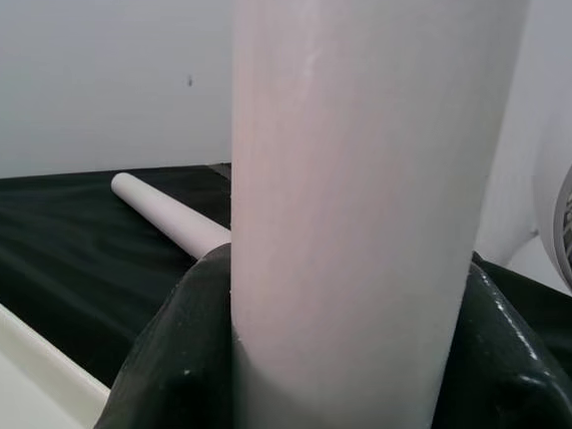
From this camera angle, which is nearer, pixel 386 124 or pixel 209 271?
pixel 386 124

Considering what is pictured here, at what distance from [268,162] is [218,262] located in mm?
27

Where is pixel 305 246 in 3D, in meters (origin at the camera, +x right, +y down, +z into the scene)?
(0.002, 0.004, 0.054)

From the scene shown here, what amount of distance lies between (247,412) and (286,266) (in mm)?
27

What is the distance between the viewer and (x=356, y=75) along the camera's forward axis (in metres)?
0.05

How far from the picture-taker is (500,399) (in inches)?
2.17

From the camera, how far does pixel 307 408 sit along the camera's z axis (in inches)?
2.29

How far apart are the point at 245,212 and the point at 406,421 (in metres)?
0.04

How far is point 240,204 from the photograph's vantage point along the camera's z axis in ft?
0.19

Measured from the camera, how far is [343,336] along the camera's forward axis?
0.05 meters

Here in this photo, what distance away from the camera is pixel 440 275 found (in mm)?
55

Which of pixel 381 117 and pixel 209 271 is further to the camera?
pixel 209 271

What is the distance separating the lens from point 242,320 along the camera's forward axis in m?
0.06

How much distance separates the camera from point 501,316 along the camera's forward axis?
2.43 inches

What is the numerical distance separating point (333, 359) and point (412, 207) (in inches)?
0.91

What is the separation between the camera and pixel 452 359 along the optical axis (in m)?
0.06

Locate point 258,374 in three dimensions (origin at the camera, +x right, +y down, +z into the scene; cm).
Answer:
(-0.4, 2.4, 6.1)

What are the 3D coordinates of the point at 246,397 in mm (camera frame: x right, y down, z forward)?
(-6, 29, 63)

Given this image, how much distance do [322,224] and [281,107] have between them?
0.053 ft
